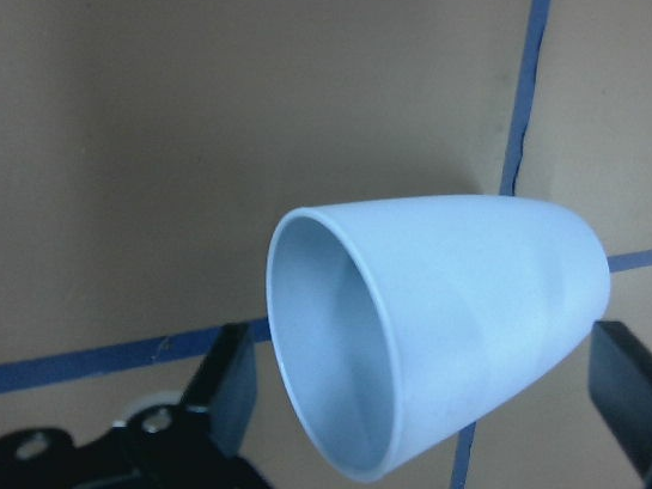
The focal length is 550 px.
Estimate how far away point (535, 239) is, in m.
0.18
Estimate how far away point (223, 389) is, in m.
0.11
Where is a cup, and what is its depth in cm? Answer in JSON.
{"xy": [416, 310], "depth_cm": 14.0}
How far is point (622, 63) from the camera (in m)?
0.26
